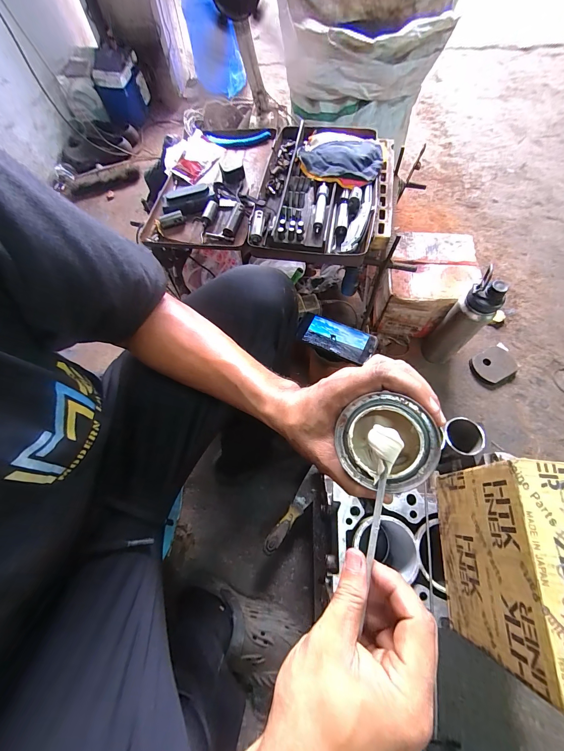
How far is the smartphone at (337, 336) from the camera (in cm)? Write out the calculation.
Opposite edges: (298, 324), (374, 353)
Physical size across the view ≈ 17.2 cm
Size in pixels = sqrt((374 - 298)^2 + (353 - 324)^2) = 81 px
Focal length ≈ 300 px
Depth = focal length * physical size / size in pixels = 300 * 17.2 / 81 = 63.7 cm
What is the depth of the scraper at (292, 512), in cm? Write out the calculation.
Opposite edges: (318, 472), (266, 554)
Physical size across the view ≈ 20.3 cm
Size in pixels = sqrt((318 - 266)^2 + (554 - 472)^2) = 97 px
Depth = focal length * physical size / size in pixels = 300 * 20.3 / 97 = 62.8 cm
